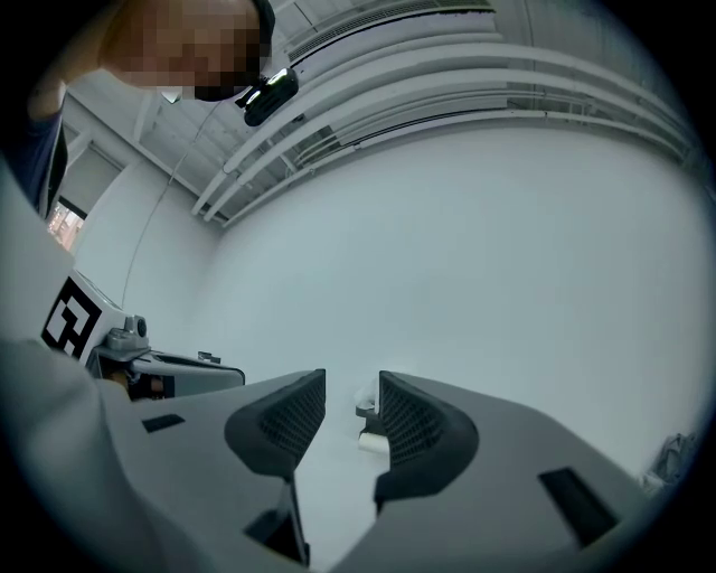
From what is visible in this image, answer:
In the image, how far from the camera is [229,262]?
4.233ft

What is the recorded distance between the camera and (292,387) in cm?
7.9

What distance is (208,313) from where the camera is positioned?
1134 mm

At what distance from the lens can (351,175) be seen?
3.181 feet

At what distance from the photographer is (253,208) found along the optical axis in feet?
5.235

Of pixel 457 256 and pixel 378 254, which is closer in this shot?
pixel 457 256

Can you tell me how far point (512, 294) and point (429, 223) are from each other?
376mm

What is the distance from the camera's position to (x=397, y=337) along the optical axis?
47.9 centimetres

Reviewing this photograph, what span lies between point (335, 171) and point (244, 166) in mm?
895

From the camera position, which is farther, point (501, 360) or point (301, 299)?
point (301, 299)

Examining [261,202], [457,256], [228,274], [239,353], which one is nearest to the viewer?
[457,256]

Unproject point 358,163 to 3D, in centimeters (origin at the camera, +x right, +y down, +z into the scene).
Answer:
(0.5, -82.8, 100.2)

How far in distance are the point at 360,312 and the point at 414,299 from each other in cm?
18.2

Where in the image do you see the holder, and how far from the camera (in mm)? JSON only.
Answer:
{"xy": [368, 415], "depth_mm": 351}

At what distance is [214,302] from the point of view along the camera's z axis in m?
1.147

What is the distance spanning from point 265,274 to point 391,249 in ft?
2.411

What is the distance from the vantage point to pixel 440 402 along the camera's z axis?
62 millimetres

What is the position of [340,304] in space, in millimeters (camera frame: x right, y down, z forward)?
(-63, 71, 610)
